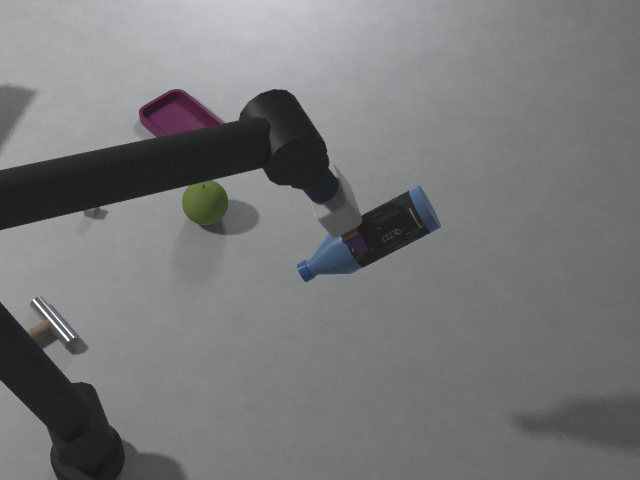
the spot at <45, 320> camera depth	1.7 meters
sensor-to-bottle located at <376, 235> distance	1.4 meters
range the bottle located at <376, 235> to the hammer located at <51, 325>	0.6 meters
line length the spot at <89, 40> to the spot at <201, 187>	0.6 meters
